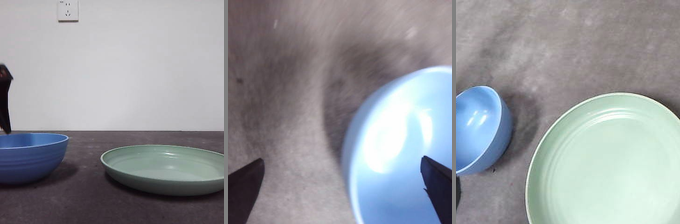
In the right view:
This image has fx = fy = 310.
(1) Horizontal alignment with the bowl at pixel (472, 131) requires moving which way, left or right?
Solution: Left
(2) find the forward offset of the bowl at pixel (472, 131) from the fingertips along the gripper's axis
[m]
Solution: About 0.348 m
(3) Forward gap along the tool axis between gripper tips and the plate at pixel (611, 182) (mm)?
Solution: About 193 mm
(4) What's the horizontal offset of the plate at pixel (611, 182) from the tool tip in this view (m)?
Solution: 0.040 m right
